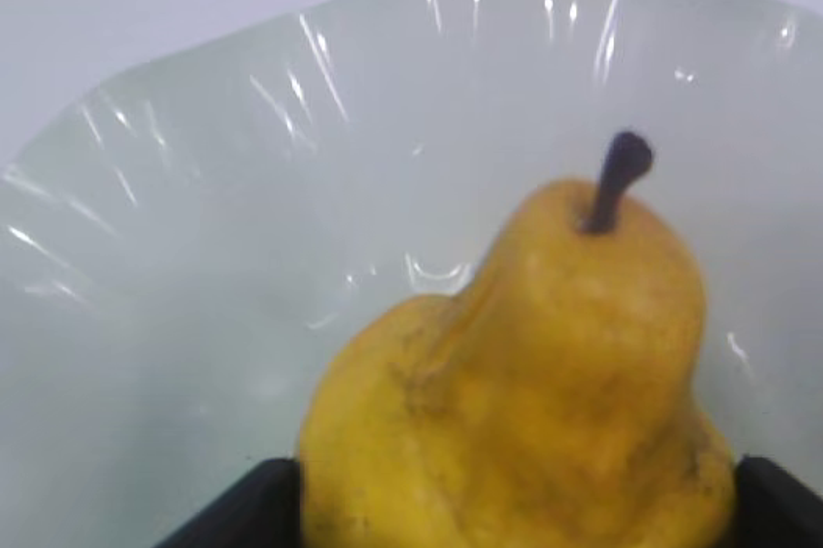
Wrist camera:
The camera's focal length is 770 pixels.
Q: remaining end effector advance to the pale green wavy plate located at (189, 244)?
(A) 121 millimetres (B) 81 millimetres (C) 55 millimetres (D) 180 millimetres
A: (C) 55 millimetres
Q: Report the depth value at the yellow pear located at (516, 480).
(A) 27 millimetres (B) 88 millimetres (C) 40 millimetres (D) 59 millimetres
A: (B) 88 millimetres
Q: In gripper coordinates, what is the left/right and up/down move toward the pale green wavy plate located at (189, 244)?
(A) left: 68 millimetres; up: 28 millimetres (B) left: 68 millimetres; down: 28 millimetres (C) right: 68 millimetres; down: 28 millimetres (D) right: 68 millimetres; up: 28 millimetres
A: (A) left: 68 millimetres; up: 28 millimetres
